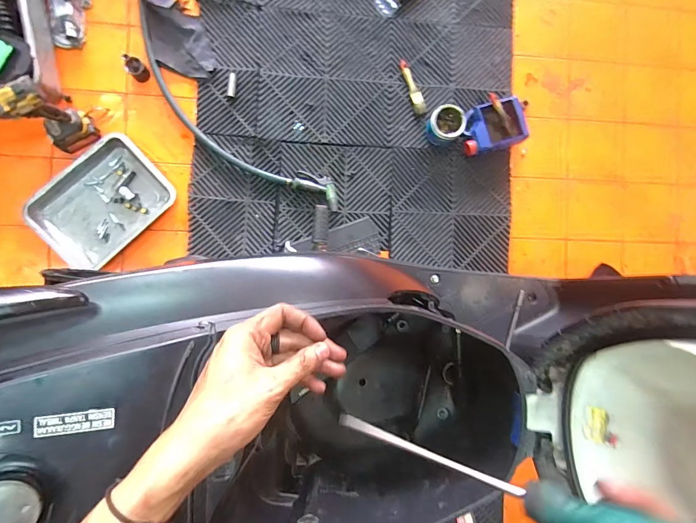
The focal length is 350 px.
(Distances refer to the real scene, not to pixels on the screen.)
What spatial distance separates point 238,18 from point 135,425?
112.6 cm

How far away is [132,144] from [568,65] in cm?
132.9

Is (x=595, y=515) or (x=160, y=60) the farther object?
(x=160, y=60)

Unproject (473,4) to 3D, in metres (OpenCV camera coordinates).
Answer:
(0.392, -0.799, 1.091)

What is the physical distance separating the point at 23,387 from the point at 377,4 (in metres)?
1.229

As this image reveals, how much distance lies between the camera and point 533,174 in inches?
43.36

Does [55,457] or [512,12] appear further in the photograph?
[512,12]

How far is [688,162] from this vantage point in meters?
1.148

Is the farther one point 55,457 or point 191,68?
point 191,68

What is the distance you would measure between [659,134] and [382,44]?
3.051ft

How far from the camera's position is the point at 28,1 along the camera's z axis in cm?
86.3

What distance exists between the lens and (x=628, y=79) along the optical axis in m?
1.124

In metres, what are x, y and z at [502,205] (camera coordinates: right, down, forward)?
(0.490, -0.176, 1.107)

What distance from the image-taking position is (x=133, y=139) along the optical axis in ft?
3.339

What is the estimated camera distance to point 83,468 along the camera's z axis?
304 millimetres

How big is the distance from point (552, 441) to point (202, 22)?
1.290m

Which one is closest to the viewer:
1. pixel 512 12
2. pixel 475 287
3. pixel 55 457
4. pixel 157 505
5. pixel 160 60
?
pixel 157 505

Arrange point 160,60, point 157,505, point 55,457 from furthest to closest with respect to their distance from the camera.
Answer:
point 160,60 > point 55,457 > point 157,505

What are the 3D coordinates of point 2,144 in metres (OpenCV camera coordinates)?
(-0.952, -0.323, 0.963)

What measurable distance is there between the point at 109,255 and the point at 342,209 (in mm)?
682

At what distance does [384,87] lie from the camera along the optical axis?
1.076 m

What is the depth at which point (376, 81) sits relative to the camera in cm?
107.5

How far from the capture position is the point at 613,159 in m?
1.175
